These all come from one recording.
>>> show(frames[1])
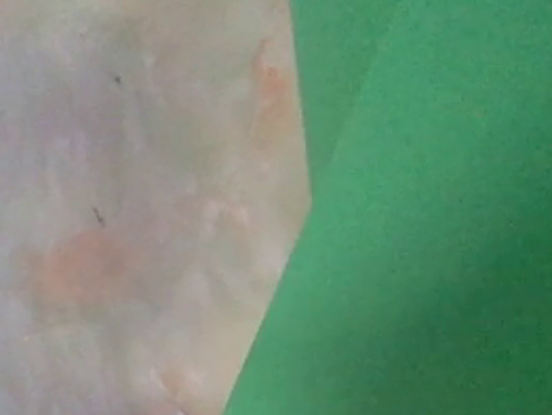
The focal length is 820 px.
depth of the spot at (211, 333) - 13.9 cm
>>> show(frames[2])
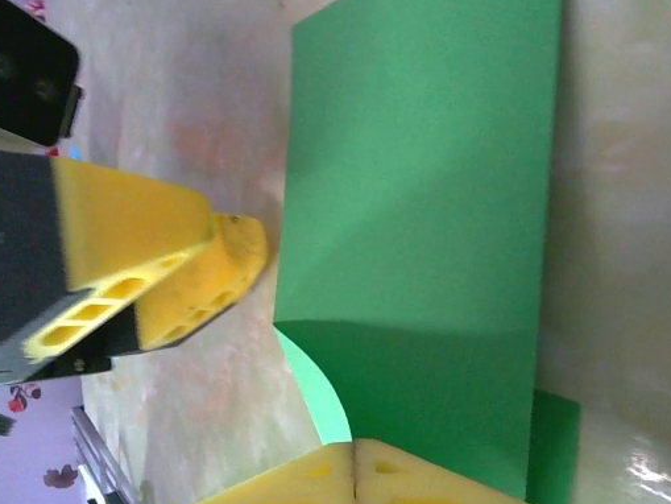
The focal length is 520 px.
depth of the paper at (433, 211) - 12.5 cm
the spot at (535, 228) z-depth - 10.3 cm
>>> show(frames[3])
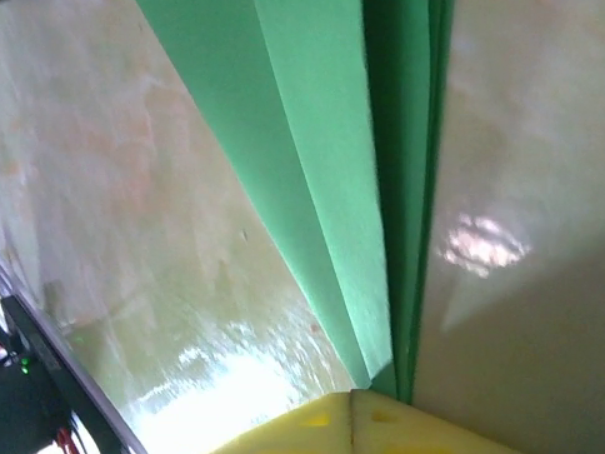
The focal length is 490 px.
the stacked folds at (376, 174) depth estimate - 7.3 cm
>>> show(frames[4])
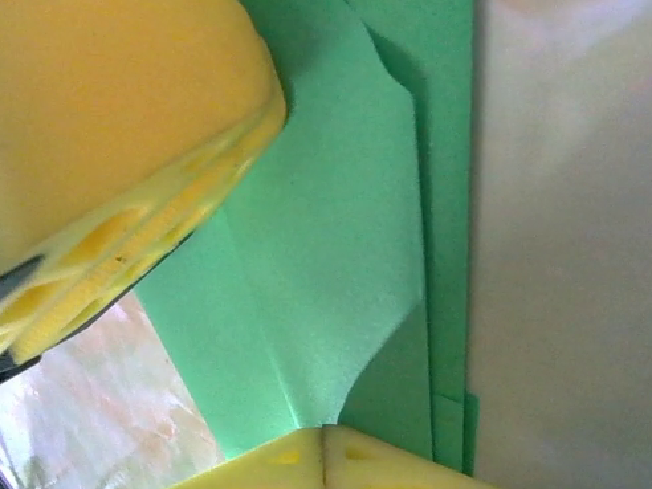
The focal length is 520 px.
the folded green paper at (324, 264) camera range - 8.2 cm
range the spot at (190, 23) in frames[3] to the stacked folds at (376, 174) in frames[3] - 5.5 cm
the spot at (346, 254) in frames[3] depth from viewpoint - 8.4 cm
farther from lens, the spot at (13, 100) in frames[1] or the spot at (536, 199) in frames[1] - The spot at (13, 100) in frames[1]
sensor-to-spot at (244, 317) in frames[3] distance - 12.0 cm
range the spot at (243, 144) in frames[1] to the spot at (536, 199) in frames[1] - 5.7 cm
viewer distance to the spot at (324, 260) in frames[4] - 8.2 cm
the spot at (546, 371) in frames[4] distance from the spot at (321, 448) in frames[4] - 3.7 cm
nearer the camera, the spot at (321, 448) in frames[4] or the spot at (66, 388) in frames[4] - The spot at (321, 448) in frames[4]
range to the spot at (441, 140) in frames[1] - 8.3 cm
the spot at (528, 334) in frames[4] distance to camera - 6.3 cm
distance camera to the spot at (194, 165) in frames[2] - 25.2 cm
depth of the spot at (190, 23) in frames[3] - 10.0 cm
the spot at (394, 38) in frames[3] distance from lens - 6.3 cm
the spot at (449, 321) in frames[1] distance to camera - 8.2 cm
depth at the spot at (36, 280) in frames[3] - 31.3 cm
